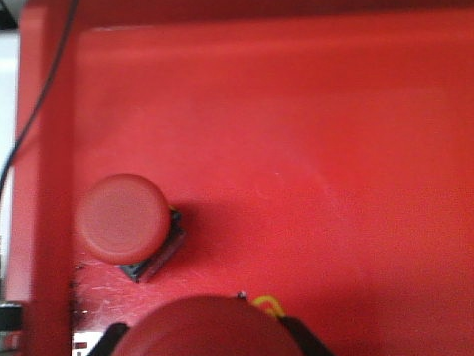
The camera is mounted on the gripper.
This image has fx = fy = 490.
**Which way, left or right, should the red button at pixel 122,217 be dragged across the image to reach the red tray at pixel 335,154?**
right

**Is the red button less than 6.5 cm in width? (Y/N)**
Y

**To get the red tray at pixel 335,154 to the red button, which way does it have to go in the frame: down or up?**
down

